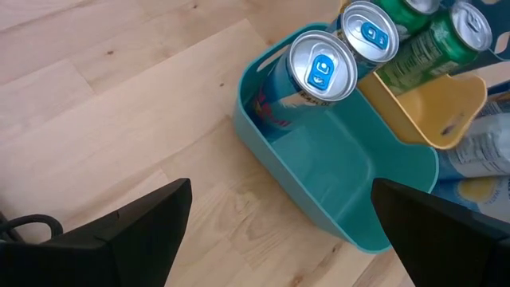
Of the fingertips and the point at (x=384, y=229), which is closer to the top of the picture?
The fingertips.
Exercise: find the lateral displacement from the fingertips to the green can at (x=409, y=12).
13.5 centimetres to the right.
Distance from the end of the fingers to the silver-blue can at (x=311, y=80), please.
9.3 centimetres.
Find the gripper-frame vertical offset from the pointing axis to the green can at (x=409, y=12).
9.2 centimetres up.
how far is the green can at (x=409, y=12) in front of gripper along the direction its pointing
17.7 centimetres.
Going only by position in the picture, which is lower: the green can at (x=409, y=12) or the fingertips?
The fingertips.
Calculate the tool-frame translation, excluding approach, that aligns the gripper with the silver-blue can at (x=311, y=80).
2.6 centimetres to the right, 3.8 centimetres up.
